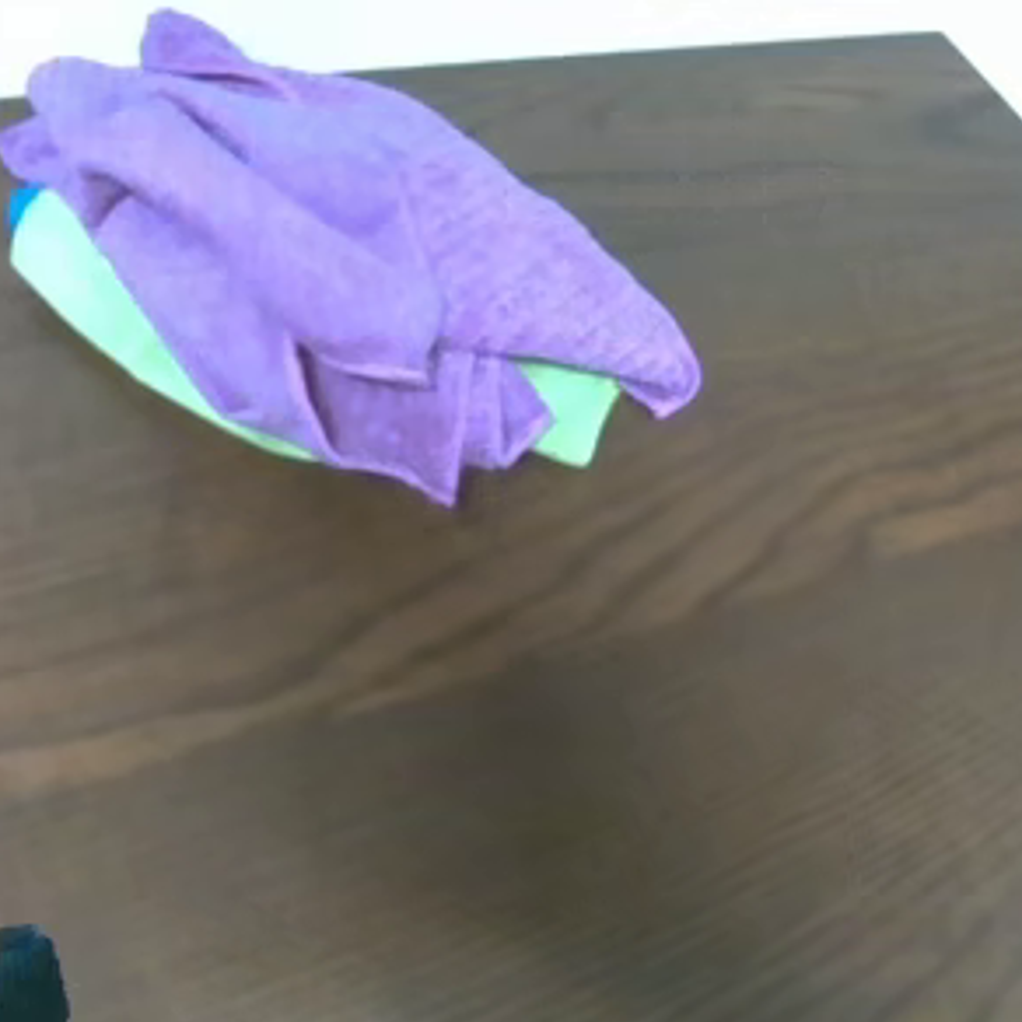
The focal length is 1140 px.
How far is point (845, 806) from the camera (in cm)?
40.0
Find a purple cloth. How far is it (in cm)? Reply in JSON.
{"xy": [341, 260], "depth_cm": 36.8}
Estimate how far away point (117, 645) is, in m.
0.377
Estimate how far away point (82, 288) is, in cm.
42.6
